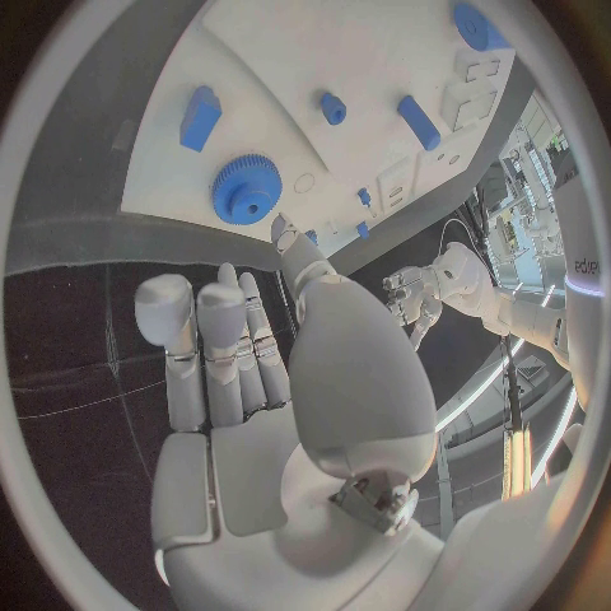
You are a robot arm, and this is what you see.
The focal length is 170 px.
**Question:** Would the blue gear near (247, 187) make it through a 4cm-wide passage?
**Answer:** No

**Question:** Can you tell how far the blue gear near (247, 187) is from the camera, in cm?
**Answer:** About 11.5cm

